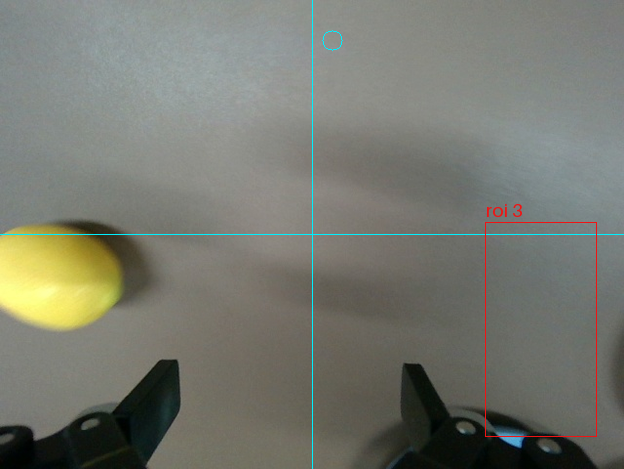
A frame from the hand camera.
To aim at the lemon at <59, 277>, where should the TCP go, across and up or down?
You'd go 14.2 cm left and 3.4 cm up.
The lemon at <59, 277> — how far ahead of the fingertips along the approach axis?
It's 6.3 cm.
